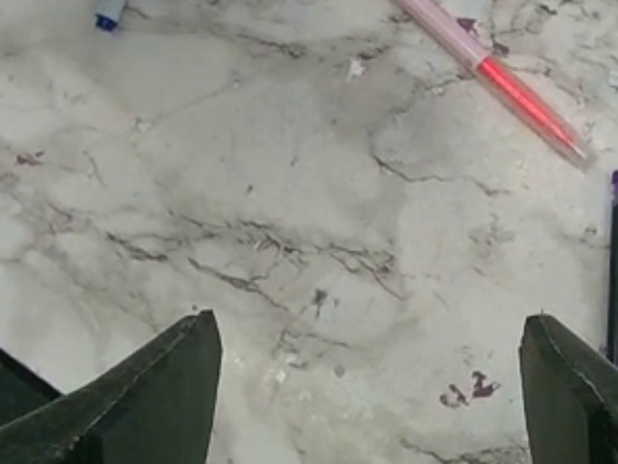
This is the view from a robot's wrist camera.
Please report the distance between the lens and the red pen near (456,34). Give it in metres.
The depth is 0.303 meters.

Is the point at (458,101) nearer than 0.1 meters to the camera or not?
No

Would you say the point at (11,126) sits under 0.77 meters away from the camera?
Yes

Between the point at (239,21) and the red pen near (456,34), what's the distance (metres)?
0.096 meters

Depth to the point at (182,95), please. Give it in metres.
That's 0.352 meters.

